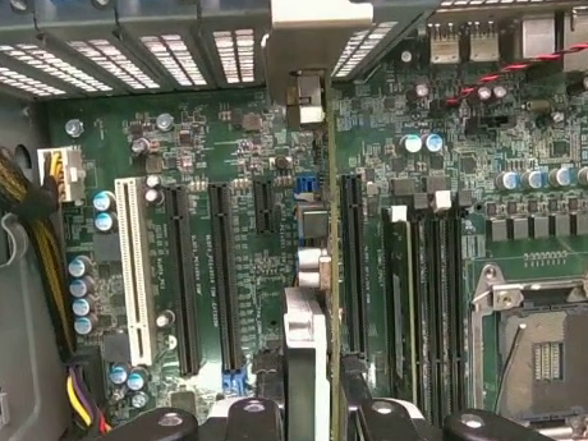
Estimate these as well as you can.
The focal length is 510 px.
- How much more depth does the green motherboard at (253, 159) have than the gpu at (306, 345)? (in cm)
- 10.0 cm.
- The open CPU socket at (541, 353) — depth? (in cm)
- 25.5 cm.
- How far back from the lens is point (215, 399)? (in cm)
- 24.6 cm.
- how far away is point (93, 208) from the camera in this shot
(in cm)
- 23.2 cm.
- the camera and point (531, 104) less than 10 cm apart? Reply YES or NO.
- NO.
